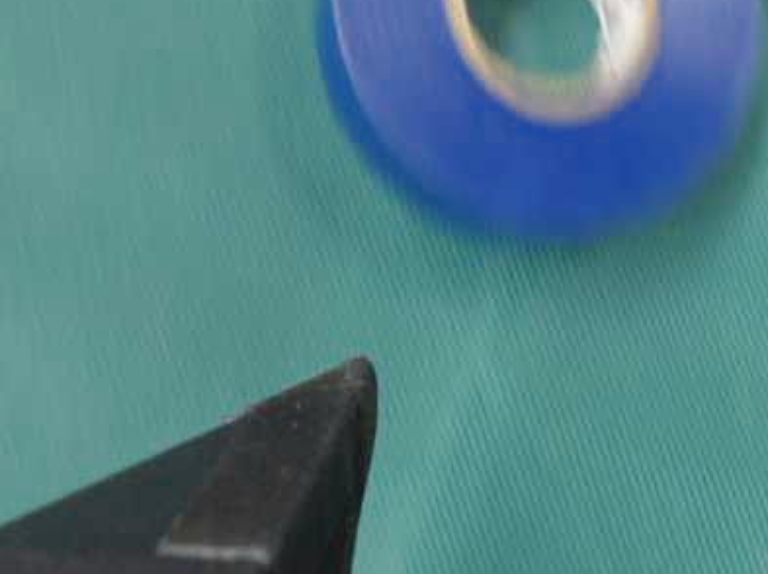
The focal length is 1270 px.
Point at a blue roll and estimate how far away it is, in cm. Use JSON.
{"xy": [514, 153], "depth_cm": 20.8}
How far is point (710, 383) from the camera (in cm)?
23.2
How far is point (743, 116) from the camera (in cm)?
23.9
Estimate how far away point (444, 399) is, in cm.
22.2
